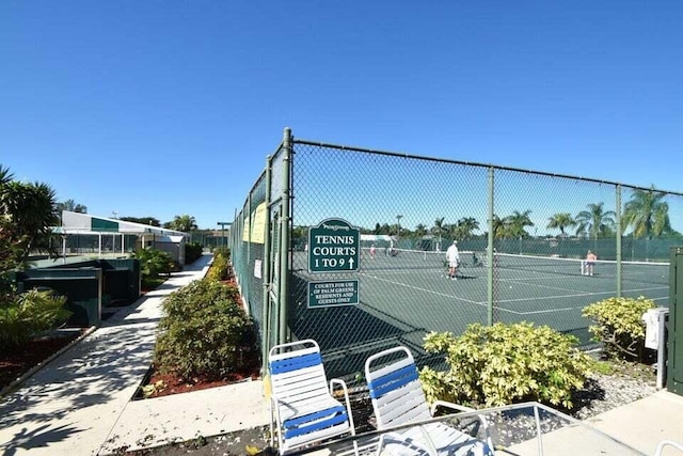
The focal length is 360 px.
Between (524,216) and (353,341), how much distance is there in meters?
3.39

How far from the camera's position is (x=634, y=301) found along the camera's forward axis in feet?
19.5

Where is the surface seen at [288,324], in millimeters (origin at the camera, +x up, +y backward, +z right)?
(-1018, -3854, -560)

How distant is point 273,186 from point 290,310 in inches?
59.9

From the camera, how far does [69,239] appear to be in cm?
2962

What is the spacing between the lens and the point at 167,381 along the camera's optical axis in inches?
197

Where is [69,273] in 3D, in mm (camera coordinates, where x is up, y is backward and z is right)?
(-984, -7797, -5825)

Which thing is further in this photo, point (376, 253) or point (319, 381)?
point (376, 253)

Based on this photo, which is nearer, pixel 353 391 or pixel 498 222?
pixel 353 391

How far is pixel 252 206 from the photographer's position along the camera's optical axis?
6.94 meters

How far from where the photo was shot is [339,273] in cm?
396

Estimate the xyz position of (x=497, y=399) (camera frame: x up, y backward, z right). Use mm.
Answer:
(-1779, -3764, 1619)

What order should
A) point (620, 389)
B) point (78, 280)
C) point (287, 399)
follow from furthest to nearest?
point (78, 280)
point (620, 389)
point (287, 399)

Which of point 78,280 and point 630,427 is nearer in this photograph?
point 630,427

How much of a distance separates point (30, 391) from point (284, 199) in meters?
4.21

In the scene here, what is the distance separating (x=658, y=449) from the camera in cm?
185

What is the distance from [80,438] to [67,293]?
17.2 feet

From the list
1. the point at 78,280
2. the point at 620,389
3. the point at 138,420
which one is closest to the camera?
the point at 138,420

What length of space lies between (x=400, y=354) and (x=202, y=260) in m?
32.2

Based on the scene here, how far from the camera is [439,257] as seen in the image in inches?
424

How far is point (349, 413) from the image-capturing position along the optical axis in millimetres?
3178

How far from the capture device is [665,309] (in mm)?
5340

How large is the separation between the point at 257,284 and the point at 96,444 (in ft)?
9.60
